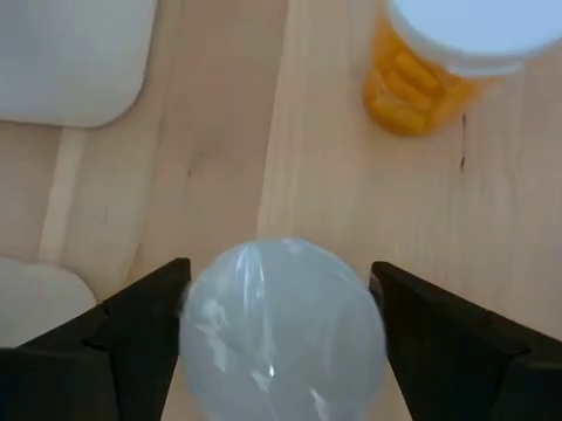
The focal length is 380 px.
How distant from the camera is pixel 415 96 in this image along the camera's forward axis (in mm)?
120

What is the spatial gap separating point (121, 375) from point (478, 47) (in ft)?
0.320

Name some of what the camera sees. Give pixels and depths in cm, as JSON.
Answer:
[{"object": "orange bottle", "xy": [412, 91], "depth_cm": 11.7}]

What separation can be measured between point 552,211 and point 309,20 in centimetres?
11.6

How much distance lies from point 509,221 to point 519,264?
1.6 centimetres

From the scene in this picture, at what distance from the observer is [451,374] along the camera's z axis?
7.3 cm

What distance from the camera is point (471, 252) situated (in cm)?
14.2

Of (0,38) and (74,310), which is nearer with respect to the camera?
(0,38)

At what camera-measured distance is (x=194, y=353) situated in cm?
8.9

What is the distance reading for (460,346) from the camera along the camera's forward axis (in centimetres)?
7.1

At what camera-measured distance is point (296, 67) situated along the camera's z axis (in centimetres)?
15.5

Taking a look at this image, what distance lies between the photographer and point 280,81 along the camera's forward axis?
0.155 meters

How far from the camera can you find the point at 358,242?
0.476 ft

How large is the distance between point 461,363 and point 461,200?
0.087m

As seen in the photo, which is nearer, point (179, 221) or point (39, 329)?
point (39, 329)

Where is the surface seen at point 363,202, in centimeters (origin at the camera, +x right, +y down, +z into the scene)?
(3.1, -0.3, 14.7)

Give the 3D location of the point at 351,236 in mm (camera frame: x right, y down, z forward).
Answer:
(26, 10, 145)

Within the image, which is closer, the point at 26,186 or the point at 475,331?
the point at 475,331
